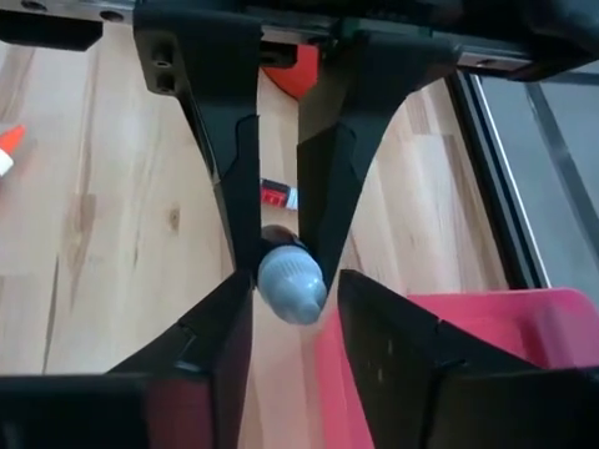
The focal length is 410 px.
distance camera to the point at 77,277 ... 27.9cm
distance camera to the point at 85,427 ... 3.5cm
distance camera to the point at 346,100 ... 11.2cm
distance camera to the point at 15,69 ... 33.2cm
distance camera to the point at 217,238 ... 31.5cm
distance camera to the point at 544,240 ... 150.8cm
